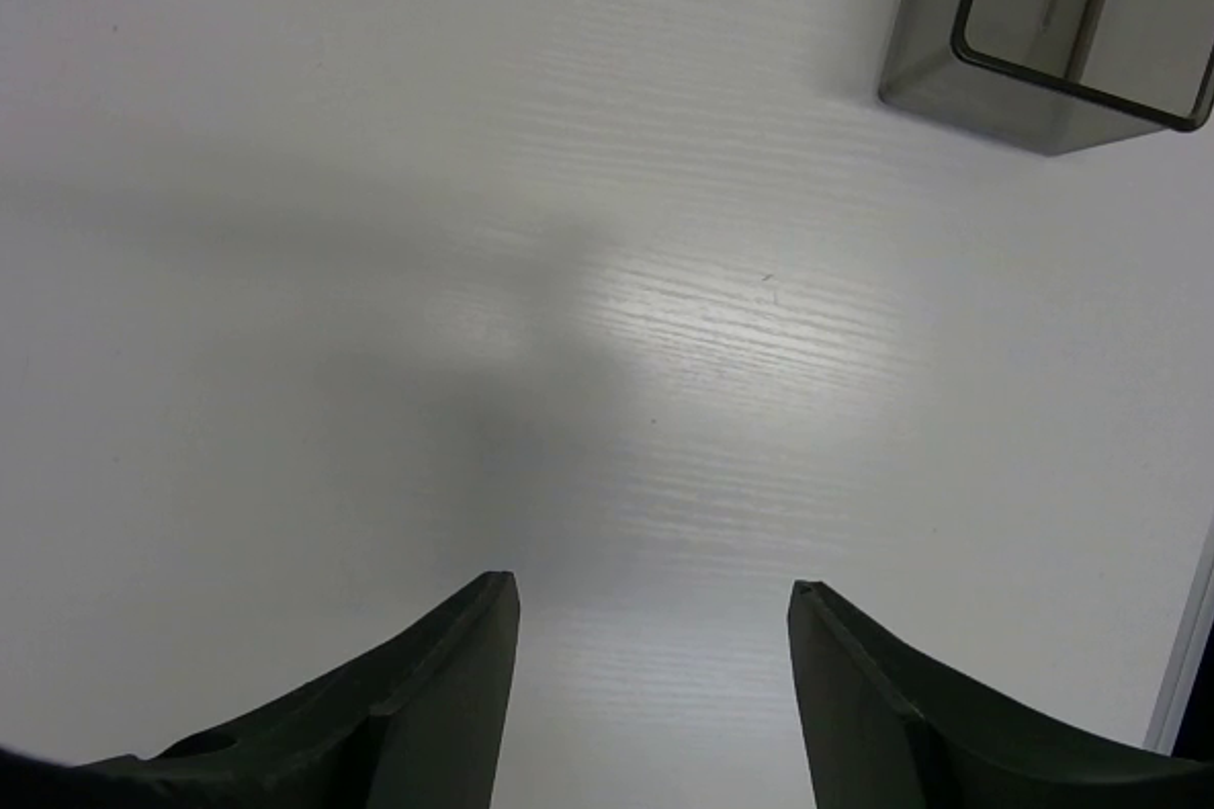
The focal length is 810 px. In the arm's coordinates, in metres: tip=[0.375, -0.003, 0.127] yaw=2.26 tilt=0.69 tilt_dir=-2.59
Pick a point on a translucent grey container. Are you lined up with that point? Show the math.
Translucent grey container: pixel (1081, 93)
Spot straight below the gripper: (604, 472)
Error right in the picture ~ 0.129 m
Error up in the picture ~ 0.114 m
Picture right, in the arm's axes = (cos(yaw), sin(yaw)) = (cos(2.26), sin(2.26)) = (-0.636, 0.772)
Picture up, in the arm's axes = (-sin(yaw), cos(yaw)) = (-0.772, -0.636)
Move = error right * picture right + error up * picture up = 0.129 * (-0.636, 0.772) + 0.114 * (-0.772, -0.636) = (-0.170, 0.027) m
Target = tip + move = (0.375, -0.003) + (-0.170, 0.027) = (0.205, 0.024) m
Distance to move = sqrt((-0.170)**2 + 0.027**2) = 0.172 m
Lined up (within 0.02 m)? 0.172 >= 0.02, so no
